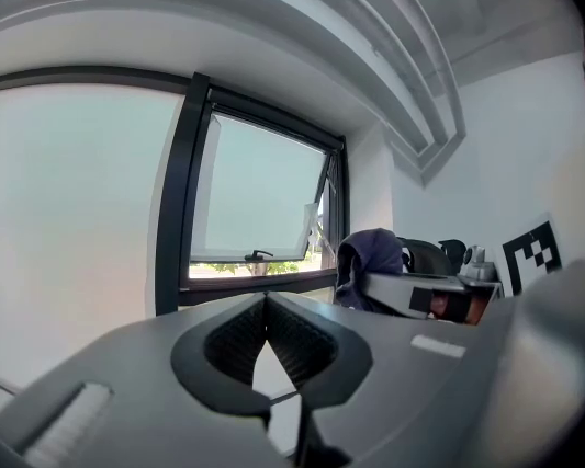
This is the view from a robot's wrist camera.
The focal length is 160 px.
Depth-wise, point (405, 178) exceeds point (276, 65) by 720mm.
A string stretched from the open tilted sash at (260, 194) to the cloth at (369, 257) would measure 819mm.
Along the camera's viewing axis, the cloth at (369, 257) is 164mm out.
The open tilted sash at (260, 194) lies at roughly 902mm from the camera.
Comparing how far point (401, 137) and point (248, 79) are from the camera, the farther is point (401, 137).
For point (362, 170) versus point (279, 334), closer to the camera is point (279, 334).
